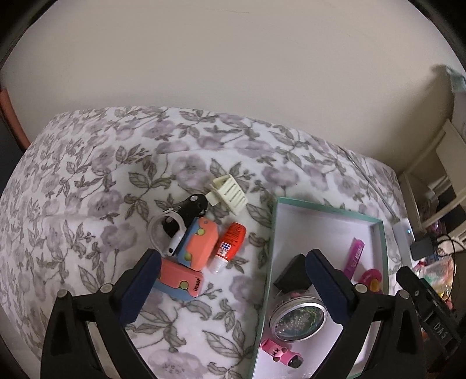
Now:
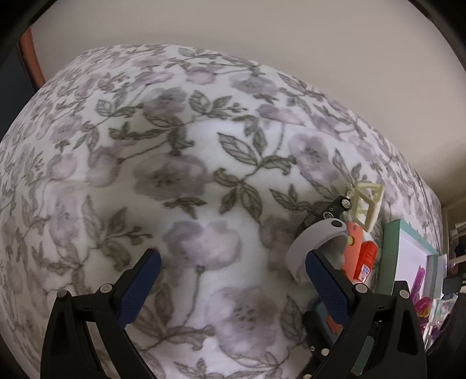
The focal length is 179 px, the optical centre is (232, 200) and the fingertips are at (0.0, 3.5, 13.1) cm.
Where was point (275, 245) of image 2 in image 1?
[157, 233]
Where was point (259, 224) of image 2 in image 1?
[146, 222]
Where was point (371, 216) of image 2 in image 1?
[223, 201]
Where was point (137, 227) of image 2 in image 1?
[88, 233]
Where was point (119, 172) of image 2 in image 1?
[80, 206]
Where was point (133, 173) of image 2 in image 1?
[87, 205]
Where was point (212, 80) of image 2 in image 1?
[130, 135]
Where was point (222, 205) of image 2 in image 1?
[126, 214]
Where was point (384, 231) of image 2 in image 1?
[272, 212]
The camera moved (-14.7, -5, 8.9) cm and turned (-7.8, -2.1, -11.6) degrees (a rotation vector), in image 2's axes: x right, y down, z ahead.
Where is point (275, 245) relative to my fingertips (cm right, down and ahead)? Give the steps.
In image 1: (157, 233)
Lens distortion: too large to triangulate
Depth by eye ≈ 16.0 cm
Right of the camera ≈ 4.0 cm
Down from the camera ≈ 4.2 cm
Offset = (right, down, depth) - fingertips = (4.0, 4.2, 16.0) - (0.0, 3.5, 13.1) = (4.0, 0.7, 2.9) cm
Between the fingers? no
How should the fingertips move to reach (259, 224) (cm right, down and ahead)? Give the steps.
In image 1: (146, 222)
Lens distortion: too large to triangulate
Depth by eye ≈ 16.4 cm
Right of the camera ≈ 2.6 cm
Down from the camera ≈ 2.3 cm
Offset = (right, down, depth) - fingertips = (2.6, 2.3, 16.4) - (0.0, 3.5, 13.1) = (2.6, -1.2, 3.3) cm
Between the fingers? no
